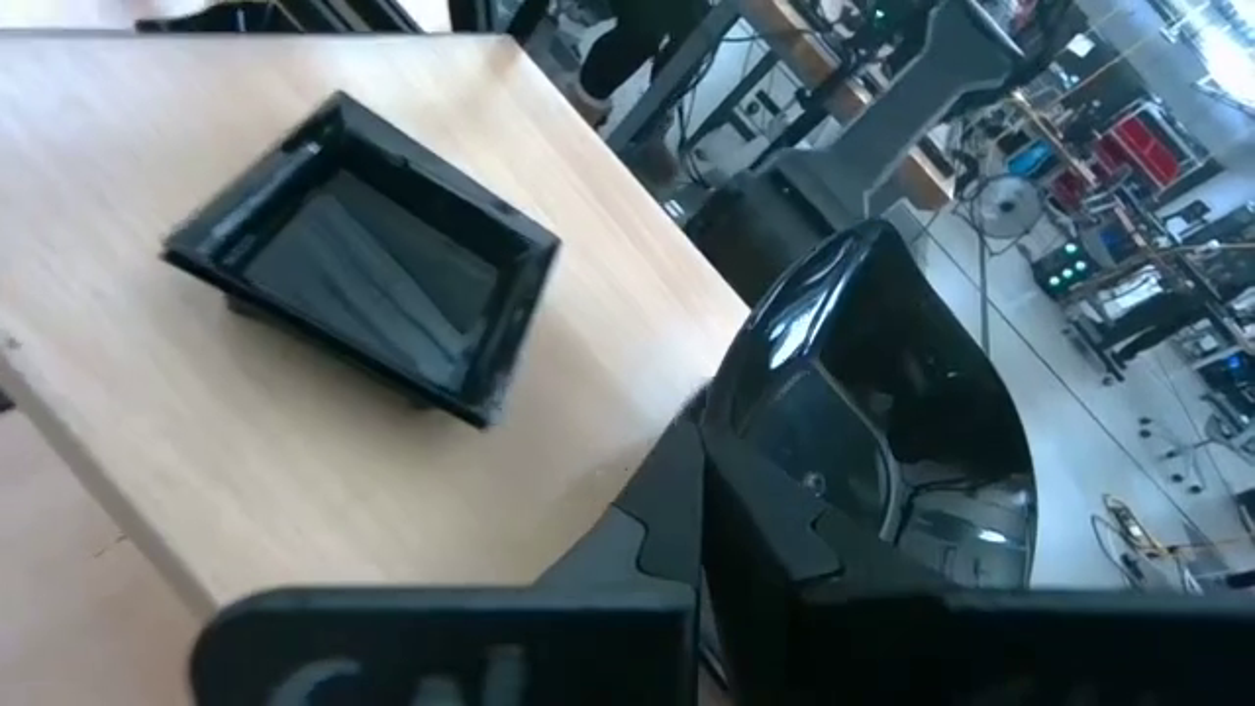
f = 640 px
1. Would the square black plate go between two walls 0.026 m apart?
no
